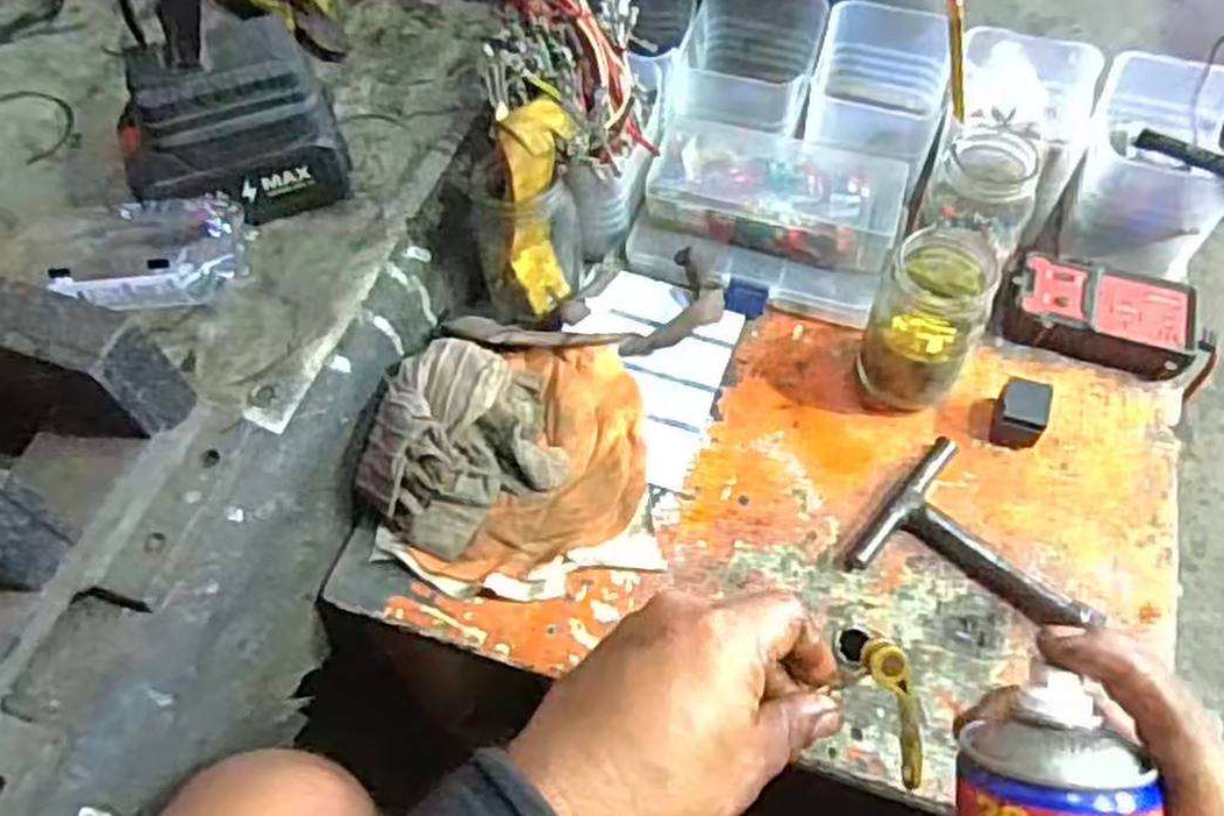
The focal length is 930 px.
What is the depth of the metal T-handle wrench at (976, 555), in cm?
50.6
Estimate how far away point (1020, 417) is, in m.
0.535
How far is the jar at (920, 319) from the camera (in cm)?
53.4
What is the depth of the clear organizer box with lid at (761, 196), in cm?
61.0
